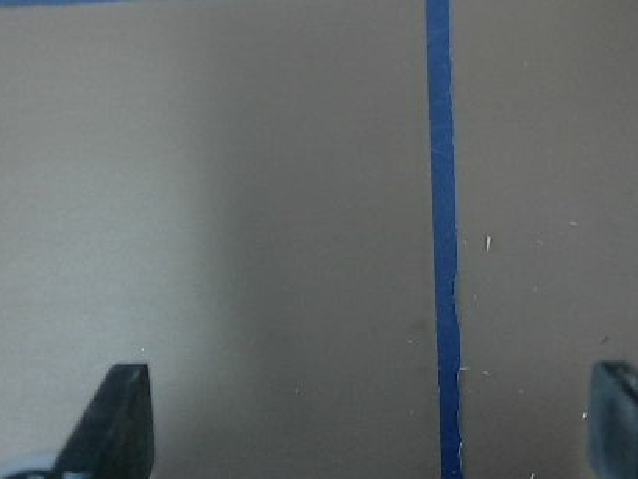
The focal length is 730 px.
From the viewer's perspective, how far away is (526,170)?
0.296 meters

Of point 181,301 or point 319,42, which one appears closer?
point 319,42

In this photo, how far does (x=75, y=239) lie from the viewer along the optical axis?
30.6cm

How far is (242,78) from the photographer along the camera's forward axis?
292 millimetres

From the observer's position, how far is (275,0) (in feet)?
0.938

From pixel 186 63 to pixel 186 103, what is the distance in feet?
0.053

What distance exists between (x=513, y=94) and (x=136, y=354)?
0.627ft

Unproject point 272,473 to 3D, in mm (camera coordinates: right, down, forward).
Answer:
(-20, 101, 323)

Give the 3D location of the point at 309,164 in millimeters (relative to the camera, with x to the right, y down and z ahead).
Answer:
(-4, -31, 298)

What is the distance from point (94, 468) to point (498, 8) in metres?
0.238

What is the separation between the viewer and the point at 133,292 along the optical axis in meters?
0.309

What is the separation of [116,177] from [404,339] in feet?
0.453

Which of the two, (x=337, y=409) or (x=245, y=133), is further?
(x=337, y=409)

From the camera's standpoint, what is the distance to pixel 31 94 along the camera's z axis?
0.967 ft

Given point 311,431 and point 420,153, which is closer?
point 420,153

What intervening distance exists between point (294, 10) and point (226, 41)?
3.0cm

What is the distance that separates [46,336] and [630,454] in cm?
25.3

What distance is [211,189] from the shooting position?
30.1 cm

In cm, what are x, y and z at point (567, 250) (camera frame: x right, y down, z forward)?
(10.2, 0.4, 30.2)

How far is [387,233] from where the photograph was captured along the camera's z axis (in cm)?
30.2

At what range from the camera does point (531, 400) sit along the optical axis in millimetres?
314
